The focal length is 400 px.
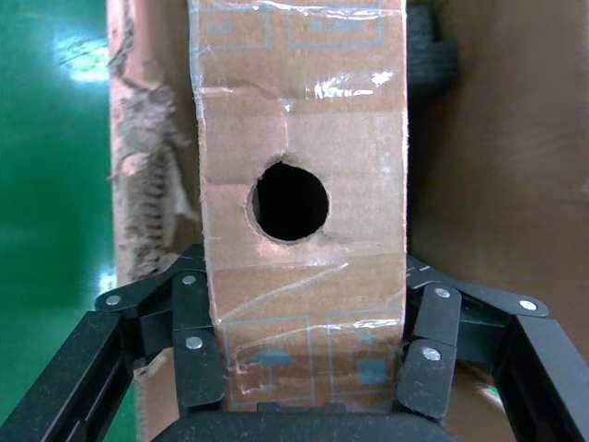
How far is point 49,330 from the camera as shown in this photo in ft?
1.463

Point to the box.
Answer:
(301, 110)

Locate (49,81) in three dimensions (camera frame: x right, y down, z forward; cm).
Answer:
(-27.0, -15.4, 41.7)

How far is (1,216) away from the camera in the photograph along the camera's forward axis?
0.429 meters

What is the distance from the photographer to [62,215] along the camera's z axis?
43.3 cm

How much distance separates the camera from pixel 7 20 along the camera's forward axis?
40.8cm

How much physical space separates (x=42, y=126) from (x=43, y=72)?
0.193 ft

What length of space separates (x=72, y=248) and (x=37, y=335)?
0.382ft

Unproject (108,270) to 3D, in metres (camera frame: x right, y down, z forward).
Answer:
(-0.216, 0.057, 0.444)

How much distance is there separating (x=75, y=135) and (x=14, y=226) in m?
0.128

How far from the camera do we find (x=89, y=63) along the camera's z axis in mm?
419

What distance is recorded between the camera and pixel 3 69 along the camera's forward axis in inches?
16.25

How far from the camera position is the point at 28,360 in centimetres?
44.8

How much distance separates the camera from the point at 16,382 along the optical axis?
1.476ft
